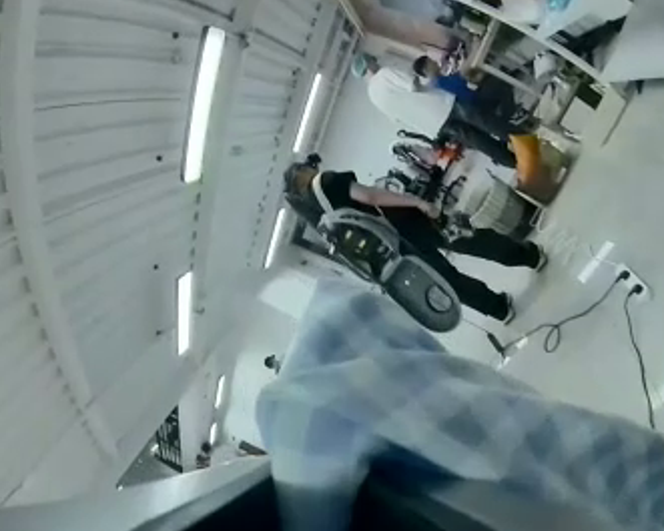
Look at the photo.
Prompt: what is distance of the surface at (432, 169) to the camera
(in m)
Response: Roughly 4.355 meters

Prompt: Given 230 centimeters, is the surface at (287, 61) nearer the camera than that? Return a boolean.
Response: False

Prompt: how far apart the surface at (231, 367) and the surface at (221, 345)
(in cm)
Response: Roughly 41.7 centimeters

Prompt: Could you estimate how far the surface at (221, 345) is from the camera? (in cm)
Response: Roughly 479.6 centimeters

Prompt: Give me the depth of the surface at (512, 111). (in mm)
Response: Roughly 2573 millimeters

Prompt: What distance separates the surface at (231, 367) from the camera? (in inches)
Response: Roughly 186.3 inches

